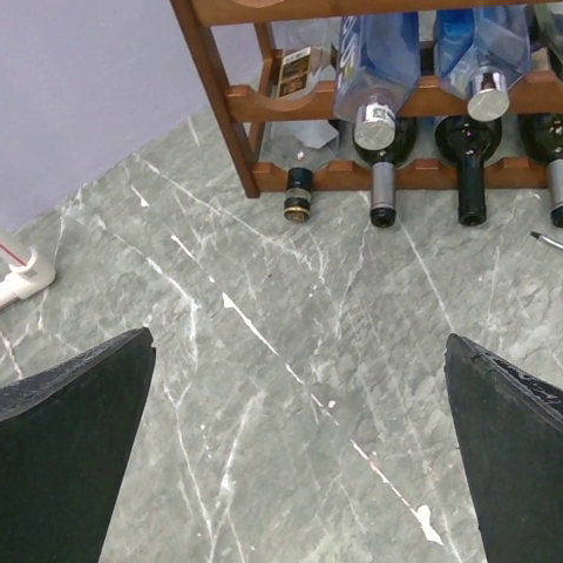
After mirroring the image top-to-bottom, which would appear higher, the blue bottle at (380, 38) or the dark green labelled bottle at (384, 178)?
The dark green labelled bottle
Which of the blue bottle at (380, 38) or the dark green labelled bottle at (384, 178) survives longer if the picture is cropped upward from its bottom?
The blue bottle
Right or left: which direction should I push the blue bottle at (380, 38) to close its gap with the photo's centre line?
Left
For someone behind the camera facing the same way, is the dark green labelled bottle at (384, 178) on their right-hand side?
Yes
